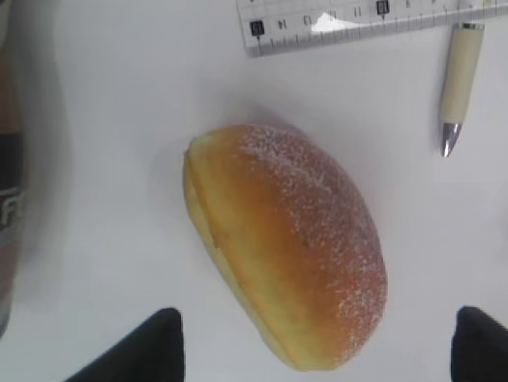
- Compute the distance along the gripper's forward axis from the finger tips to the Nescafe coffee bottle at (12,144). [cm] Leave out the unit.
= 5.6
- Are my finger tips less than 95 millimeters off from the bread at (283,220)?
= yes
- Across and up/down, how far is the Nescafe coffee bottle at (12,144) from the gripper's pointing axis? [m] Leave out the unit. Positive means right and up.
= [-0.102, 0.038]
